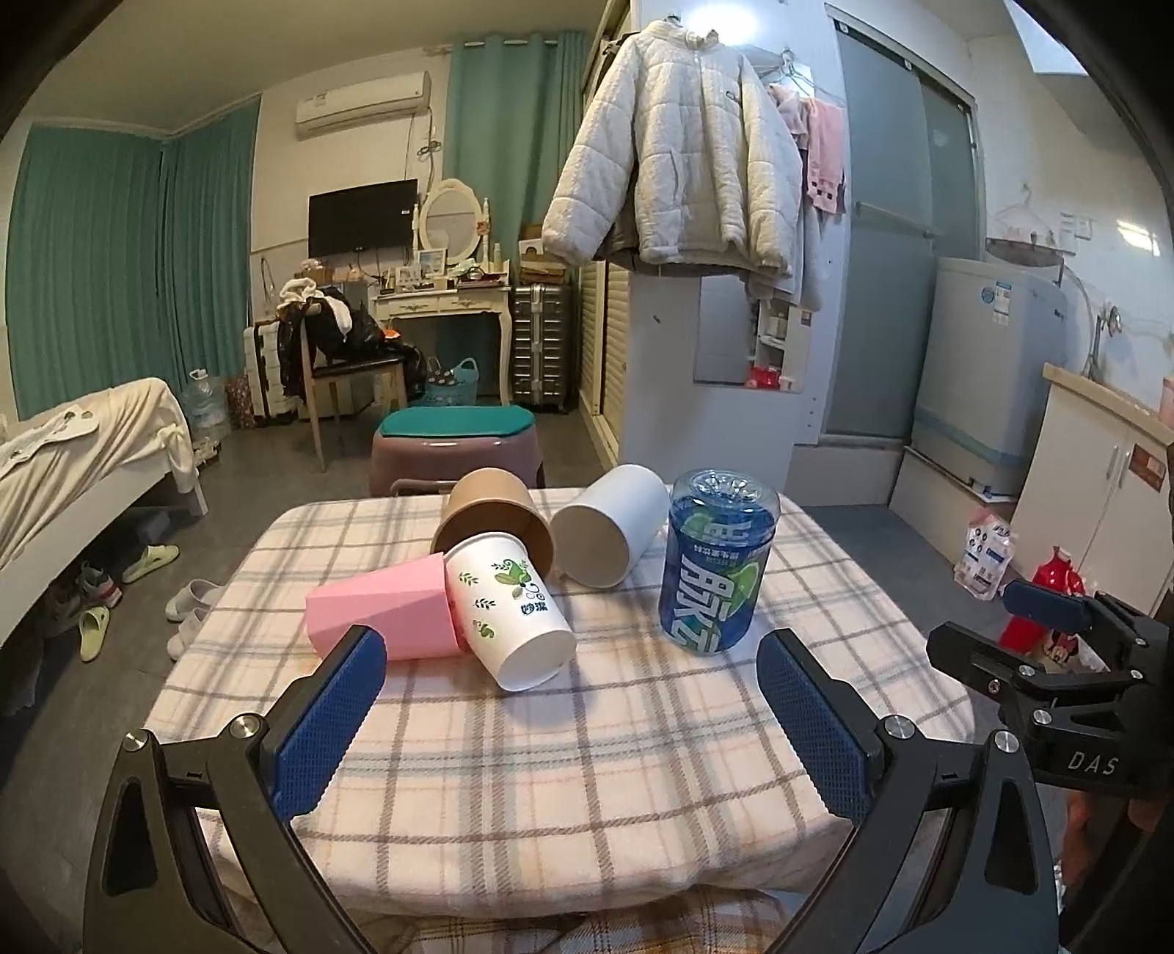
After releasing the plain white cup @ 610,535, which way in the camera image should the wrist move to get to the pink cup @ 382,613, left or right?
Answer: left
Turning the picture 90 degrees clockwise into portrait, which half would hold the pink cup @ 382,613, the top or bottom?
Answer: top
